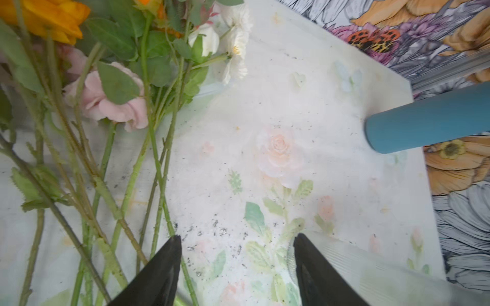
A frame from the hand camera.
Question: Does the pink bloom located at (97, 107) lie closer than 400mm to the tips of the claw?
1. Yes
2. No
Answer: 1

